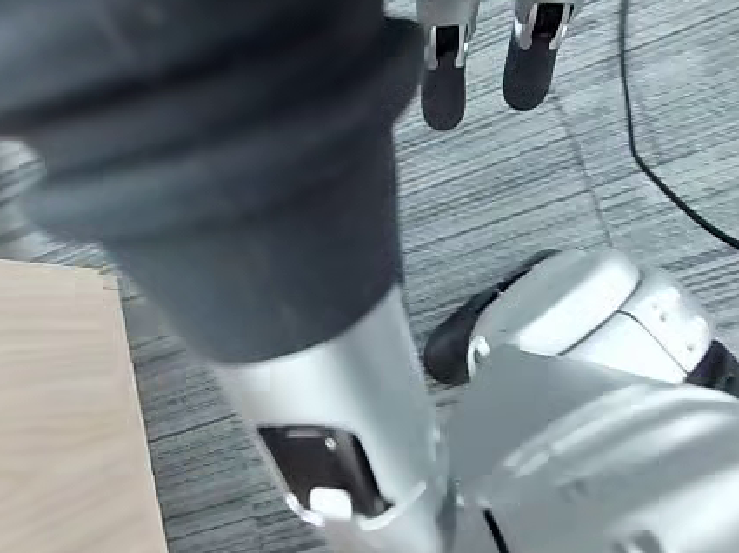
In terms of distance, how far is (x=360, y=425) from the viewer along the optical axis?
66mm

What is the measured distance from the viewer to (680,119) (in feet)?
1.774

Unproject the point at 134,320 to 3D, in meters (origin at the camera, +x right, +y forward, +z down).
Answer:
(-0.299, 0.675, 0.056)

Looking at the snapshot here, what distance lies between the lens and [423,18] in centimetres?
15.5

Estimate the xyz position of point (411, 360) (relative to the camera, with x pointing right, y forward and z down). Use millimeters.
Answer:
(5, 70, 11)

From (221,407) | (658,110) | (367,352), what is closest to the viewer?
(367,352)

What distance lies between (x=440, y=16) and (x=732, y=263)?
503 mm

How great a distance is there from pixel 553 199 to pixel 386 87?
553 millimetres

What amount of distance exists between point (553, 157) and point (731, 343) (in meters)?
0.249

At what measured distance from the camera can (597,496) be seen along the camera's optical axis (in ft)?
0.438

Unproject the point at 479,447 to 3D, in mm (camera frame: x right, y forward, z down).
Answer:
(38, 189, 60)

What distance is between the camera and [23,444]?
0.490 m

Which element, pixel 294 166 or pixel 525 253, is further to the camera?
pixel 525 253

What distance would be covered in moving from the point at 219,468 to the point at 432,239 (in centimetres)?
36.7

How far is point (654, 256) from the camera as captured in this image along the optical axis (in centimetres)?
54.0

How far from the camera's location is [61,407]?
0.543 metres

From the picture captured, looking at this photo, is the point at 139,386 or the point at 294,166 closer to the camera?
the point at 294,166

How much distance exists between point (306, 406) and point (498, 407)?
0.575 ft

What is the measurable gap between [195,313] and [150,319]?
668mm

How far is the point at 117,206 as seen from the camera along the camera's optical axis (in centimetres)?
4.8

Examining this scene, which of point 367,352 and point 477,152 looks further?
point 477,152

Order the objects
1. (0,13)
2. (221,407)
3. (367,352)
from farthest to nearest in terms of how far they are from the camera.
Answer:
1. (221,407)
2. (367,352)
3. (0,13)

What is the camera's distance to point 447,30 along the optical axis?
0.530 feet
